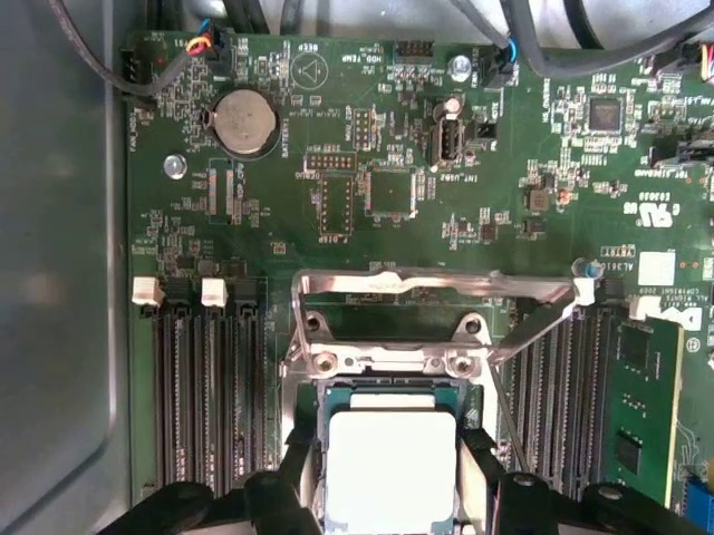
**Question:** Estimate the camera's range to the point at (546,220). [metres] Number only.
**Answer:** 0.155

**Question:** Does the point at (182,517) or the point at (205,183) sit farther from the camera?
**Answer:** point at (205,183)

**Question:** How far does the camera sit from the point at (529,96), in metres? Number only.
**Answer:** 0.152

